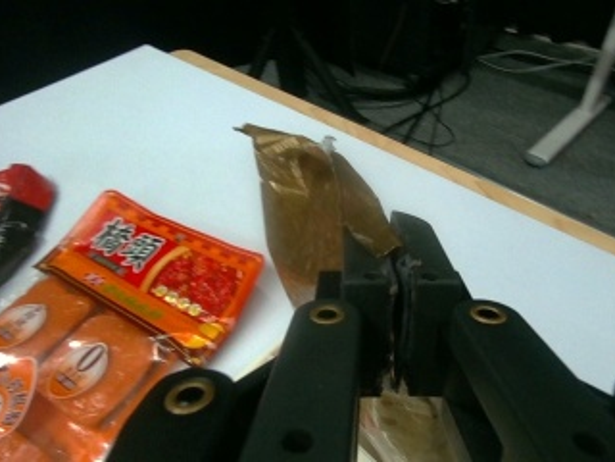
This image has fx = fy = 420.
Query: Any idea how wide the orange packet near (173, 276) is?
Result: 3.2 inches
